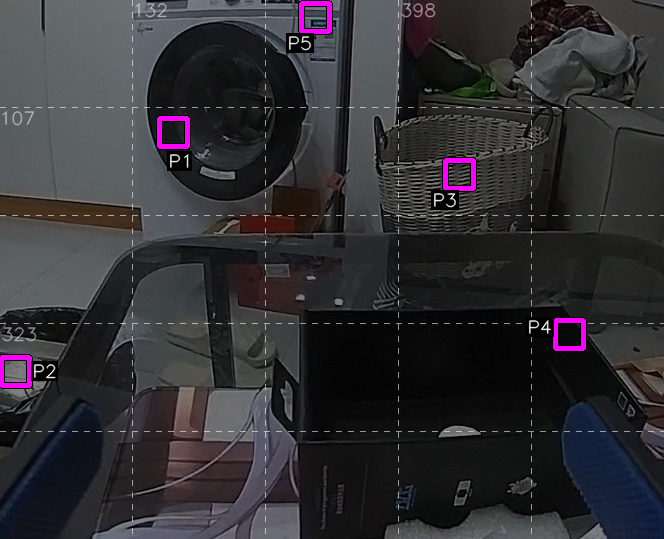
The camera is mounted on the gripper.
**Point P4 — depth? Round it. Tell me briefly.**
0.3 meters, roughly.

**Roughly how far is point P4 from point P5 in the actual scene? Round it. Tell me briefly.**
Roughly 1.2 meters.

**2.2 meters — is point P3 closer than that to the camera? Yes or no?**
Yes

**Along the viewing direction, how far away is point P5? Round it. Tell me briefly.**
Approximately 1.3 meters.

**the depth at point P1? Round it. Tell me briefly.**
It's roughly 1.5 meters from the lens.

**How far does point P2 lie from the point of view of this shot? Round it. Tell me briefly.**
Maybe 0.6 meters.

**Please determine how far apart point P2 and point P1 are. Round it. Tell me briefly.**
About 1.0 meters, straight-line.

